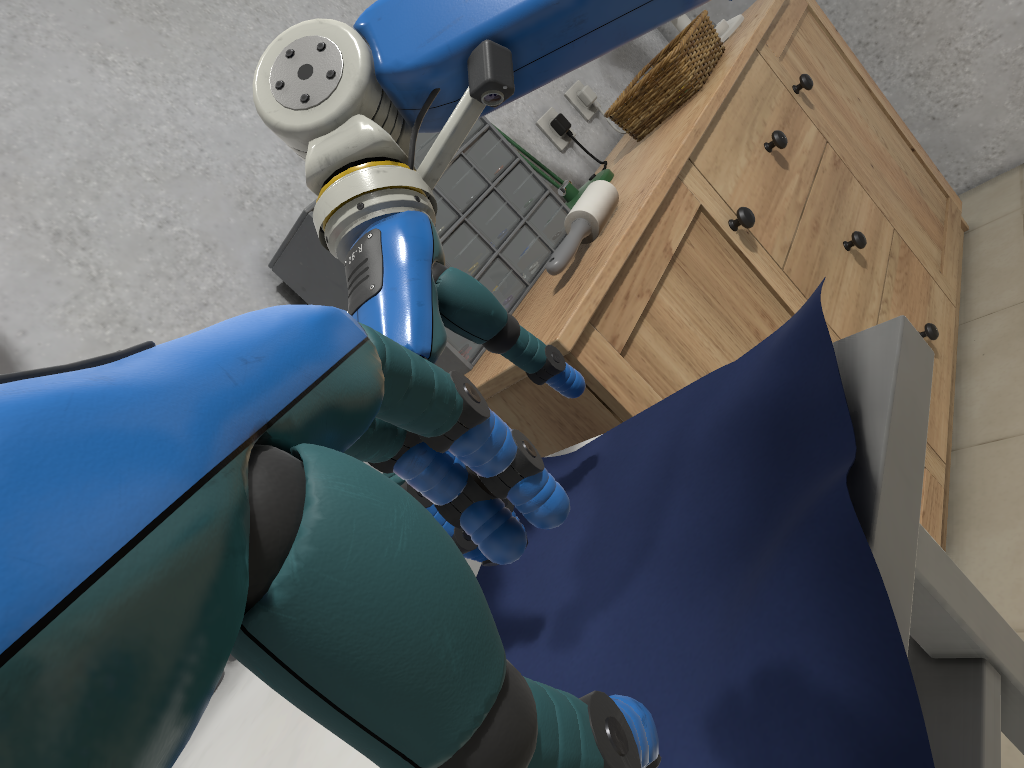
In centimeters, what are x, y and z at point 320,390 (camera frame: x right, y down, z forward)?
(-3.0, 0.1, 10.5)

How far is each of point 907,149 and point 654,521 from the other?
5.638 feet

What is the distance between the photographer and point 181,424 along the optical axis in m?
0.074

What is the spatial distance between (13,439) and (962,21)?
2149 mm

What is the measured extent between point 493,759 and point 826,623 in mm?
141

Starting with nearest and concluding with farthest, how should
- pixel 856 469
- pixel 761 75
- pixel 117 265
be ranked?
1. pixel 856 469
2. pixel 117 265
3. pixel 761 75

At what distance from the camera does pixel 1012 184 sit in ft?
5.756

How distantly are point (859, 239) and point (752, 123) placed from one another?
28.1 cm

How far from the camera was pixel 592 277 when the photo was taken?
0.786 m

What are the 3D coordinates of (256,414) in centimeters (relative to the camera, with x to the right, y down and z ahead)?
(-3.3, 0.4, 8.7)

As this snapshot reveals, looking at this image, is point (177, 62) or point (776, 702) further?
point (177, 62)

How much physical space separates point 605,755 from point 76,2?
123.5 centimetres

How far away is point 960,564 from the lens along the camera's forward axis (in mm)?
1098

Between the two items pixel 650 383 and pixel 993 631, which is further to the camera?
pixel 650 383

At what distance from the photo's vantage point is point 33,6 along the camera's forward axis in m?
0.934

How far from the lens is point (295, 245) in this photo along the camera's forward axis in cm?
91.2

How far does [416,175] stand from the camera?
0.351 meters

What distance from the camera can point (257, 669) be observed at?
0.274 feet

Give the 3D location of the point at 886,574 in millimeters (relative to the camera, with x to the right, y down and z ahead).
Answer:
(119, 60, 214)

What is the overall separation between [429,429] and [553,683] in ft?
0.556

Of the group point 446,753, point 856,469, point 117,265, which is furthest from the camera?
point 117,265

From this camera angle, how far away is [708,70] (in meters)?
1.261

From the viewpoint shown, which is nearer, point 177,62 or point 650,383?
point 650,383
